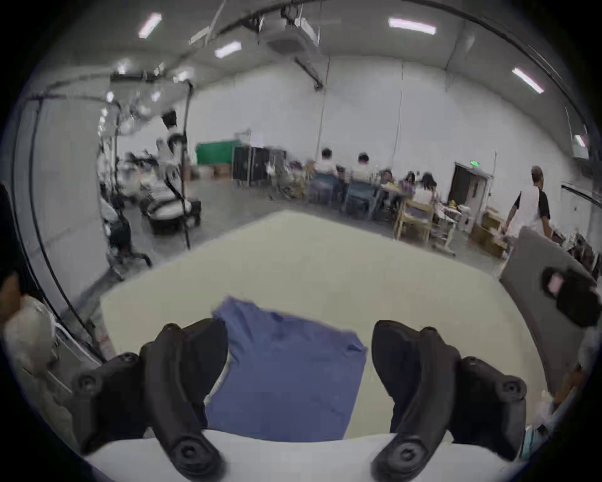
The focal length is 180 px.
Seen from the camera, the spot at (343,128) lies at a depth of five hundred nine centimetres.
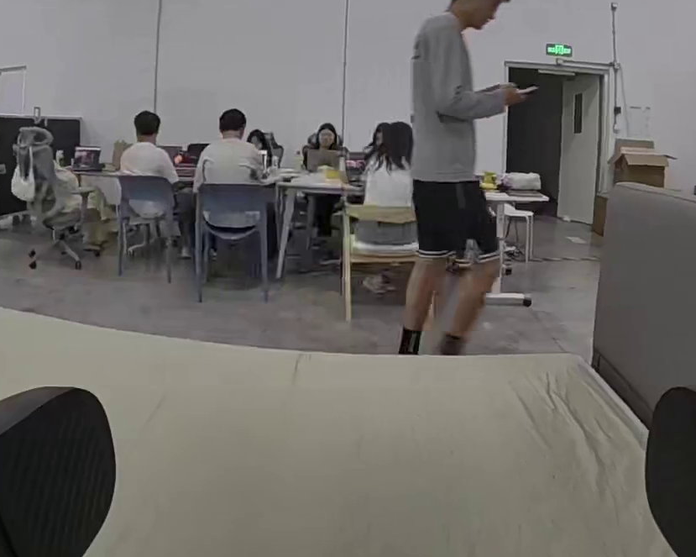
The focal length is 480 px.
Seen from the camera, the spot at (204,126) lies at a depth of five hundred eighty-eight centimetres.
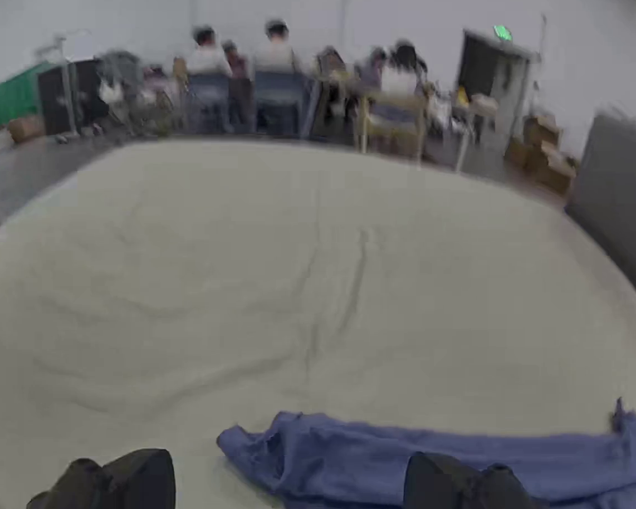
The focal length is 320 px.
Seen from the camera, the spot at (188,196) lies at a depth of seventy-five centimetres.
